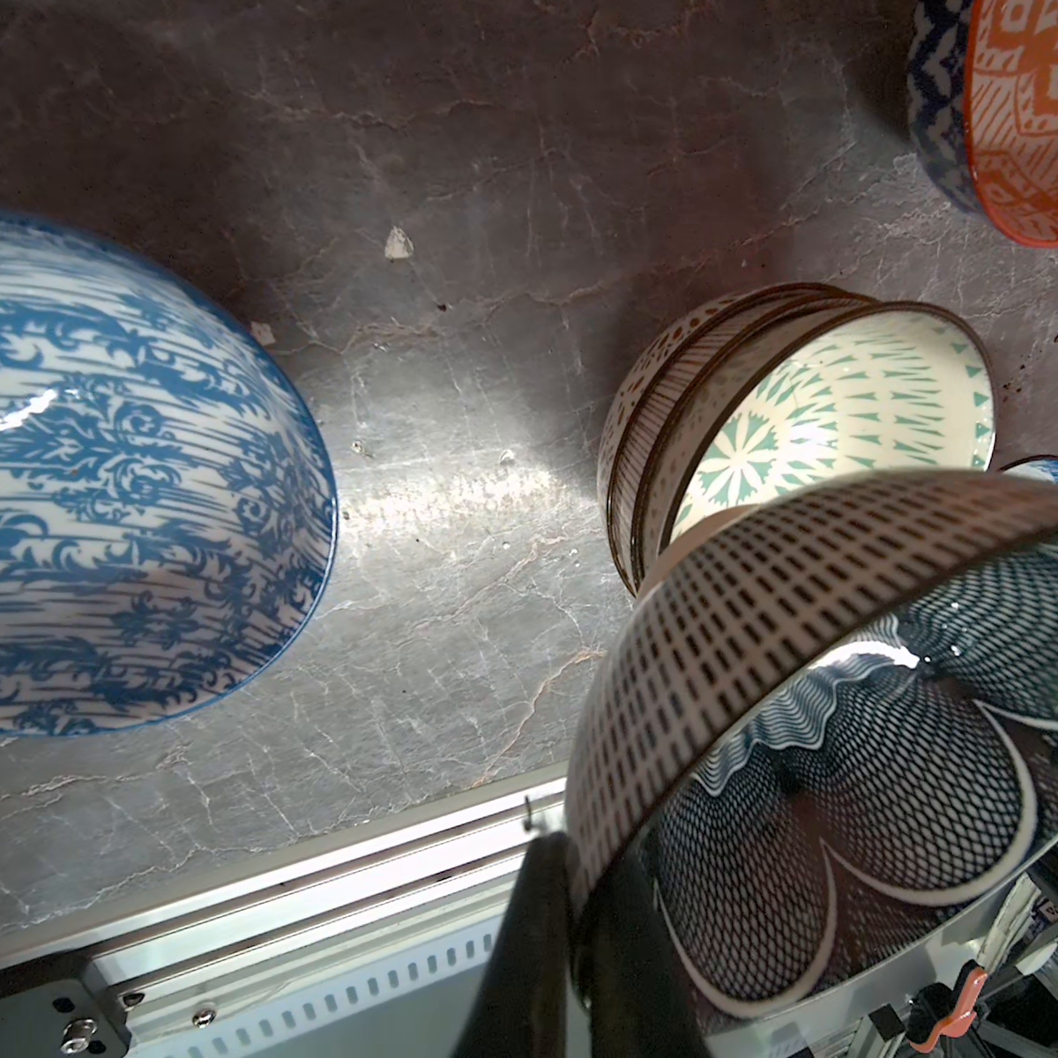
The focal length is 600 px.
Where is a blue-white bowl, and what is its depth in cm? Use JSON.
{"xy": [41, 501], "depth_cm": 16.8}
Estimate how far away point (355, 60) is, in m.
0.160
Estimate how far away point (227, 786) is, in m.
0.245
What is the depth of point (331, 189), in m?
0.170
